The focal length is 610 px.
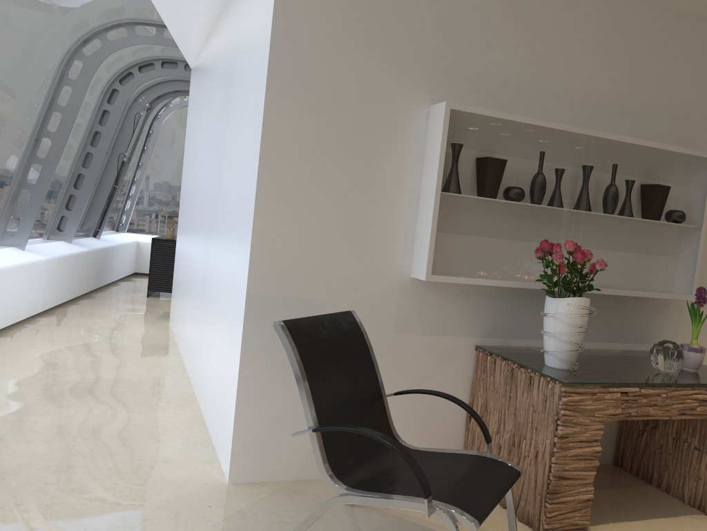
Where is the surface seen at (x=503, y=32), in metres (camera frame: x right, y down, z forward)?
(0.83, -1.28, 3.38)

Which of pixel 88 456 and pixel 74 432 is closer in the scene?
pixel 88 456

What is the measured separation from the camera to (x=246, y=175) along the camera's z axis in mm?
3249

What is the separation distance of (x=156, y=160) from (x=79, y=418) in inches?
320

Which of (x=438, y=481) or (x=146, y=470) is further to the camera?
(x=146, y=470)

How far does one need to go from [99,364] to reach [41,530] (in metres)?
2.67

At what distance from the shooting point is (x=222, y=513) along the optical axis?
2.79 metres

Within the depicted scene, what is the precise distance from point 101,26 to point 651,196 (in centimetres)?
558

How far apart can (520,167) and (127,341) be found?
4233mm

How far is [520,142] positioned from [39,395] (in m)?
3.47

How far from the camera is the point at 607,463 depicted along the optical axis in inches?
156

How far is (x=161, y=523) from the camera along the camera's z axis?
264 cm

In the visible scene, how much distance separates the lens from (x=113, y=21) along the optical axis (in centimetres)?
639

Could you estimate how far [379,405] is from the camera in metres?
2.81

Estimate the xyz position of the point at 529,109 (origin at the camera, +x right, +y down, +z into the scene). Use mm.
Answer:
(1006, -888, 3491)

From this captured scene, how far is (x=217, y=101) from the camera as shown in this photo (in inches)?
181

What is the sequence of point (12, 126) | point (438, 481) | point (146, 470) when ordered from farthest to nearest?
point (12, 126) → point (146, 470) → point (438, 481)

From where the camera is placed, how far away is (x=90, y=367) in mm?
4907

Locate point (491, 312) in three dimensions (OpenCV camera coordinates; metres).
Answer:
(0.80, 0.27, 3.54)

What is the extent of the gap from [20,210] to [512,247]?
5.42 meters

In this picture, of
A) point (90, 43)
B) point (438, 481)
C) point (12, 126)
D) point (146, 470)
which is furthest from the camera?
point (90, 43)

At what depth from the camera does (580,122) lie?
362 cm

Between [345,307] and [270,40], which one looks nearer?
[270,40]
